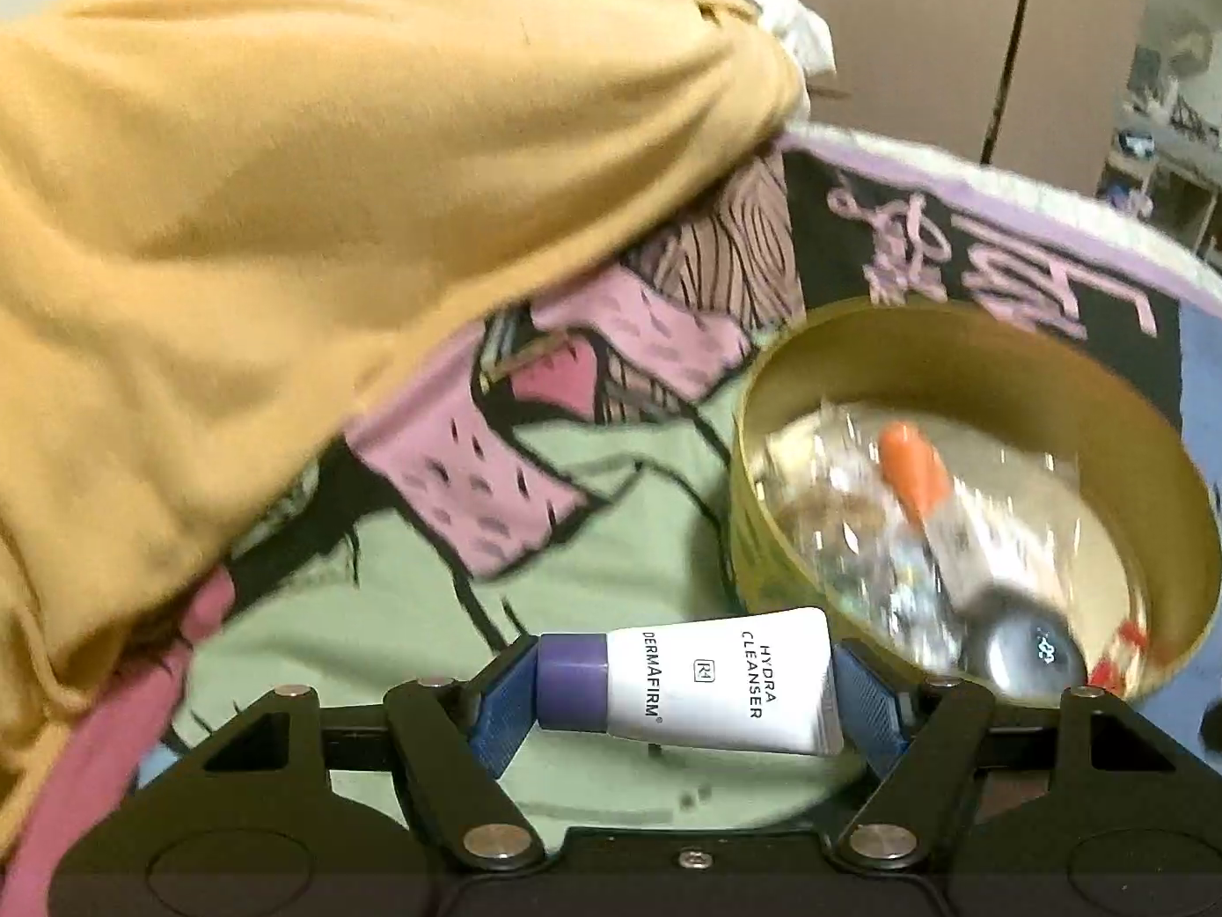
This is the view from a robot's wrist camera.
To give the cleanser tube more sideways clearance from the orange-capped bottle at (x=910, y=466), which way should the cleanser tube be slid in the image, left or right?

left

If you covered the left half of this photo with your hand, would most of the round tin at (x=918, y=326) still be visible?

yes

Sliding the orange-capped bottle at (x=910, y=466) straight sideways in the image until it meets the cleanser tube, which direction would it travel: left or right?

left

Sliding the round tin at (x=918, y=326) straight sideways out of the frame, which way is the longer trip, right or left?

left

